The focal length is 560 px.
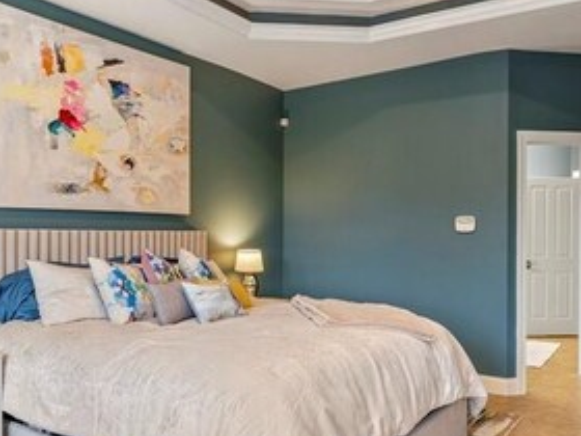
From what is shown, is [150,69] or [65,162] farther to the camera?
[150,69]

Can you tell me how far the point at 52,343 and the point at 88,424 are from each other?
0.50m

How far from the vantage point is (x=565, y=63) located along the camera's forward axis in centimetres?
494

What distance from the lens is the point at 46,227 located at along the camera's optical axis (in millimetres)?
3611

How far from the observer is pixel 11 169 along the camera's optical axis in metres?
3.37

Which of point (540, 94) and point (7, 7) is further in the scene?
point (540, 94)

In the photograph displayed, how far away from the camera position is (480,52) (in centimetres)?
491

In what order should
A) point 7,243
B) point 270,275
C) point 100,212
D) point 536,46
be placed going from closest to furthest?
point 7,243
point 100,212
point 536,46
point 270,275

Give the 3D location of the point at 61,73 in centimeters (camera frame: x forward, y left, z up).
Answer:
(365, 154, 95)

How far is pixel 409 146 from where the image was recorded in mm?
5286

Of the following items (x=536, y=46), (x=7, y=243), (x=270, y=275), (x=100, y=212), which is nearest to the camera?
(x=7, y=243)

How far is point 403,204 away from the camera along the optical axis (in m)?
5.30

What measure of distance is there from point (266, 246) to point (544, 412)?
9.44 ft

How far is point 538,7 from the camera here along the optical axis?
3.97 metres

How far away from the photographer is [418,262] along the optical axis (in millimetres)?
5191

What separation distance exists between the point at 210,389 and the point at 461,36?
3.59 metres

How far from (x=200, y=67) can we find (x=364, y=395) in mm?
3513

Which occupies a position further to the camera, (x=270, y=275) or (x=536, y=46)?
(x=270, y=275)

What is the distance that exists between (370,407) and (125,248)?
7.84ft

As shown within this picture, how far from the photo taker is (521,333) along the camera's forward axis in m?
4.74

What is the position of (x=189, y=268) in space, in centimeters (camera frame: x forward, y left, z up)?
(389, 73, -37)

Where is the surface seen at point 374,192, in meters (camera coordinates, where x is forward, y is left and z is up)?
(5.47, -0.78, 0.23)

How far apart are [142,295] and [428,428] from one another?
5.75 feet
